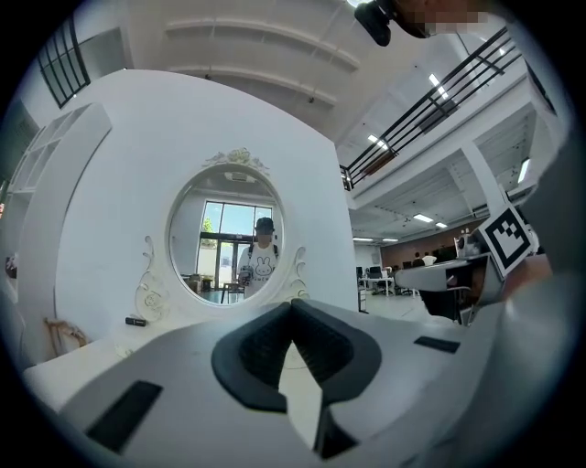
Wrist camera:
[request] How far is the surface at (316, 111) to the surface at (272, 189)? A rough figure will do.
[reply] About 486 cm
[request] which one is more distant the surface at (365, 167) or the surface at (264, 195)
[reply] The surface at (365, 167)
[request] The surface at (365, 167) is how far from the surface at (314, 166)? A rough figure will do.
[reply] About 309 cm
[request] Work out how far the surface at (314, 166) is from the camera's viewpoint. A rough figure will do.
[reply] About 80 cm
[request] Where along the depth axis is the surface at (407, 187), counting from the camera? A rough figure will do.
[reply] About 227 cm
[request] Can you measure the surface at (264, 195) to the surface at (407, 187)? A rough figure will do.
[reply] About 309 cm
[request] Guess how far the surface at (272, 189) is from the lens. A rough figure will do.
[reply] About 59 cm
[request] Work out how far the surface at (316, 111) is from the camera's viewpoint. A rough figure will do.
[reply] About 360 cm
